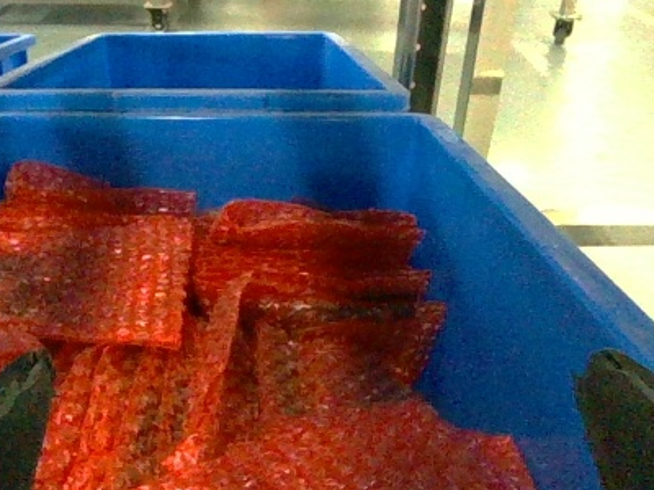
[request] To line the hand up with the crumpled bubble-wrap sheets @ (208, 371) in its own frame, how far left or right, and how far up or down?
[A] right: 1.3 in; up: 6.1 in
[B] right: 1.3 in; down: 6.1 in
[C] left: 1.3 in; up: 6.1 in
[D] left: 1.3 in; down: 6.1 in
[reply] [D] left: 1.3 in; down: 6.1 in
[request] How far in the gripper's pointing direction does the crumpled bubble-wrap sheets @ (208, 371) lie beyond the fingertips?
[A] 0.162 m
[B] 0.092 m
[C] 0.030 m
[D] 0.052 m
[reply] [A] 0.162 m
